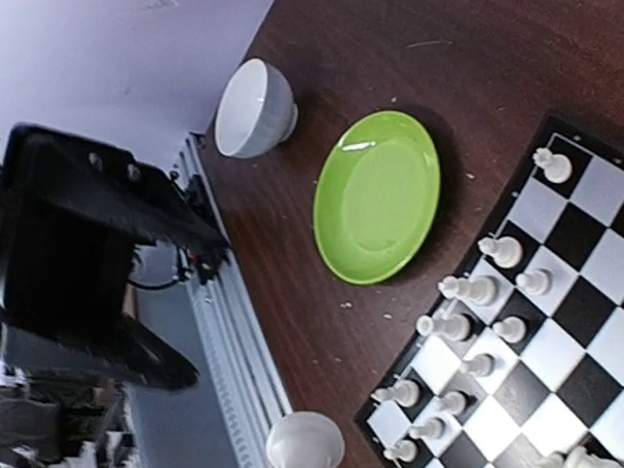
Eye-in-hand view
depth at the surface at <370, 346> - 39 cm
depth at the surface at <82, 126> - 75 cm
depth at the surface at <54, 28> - 61 cm
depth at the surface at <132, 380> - 15 cm
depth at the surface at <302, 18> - 58 cm
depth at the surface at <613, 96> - 25 cm
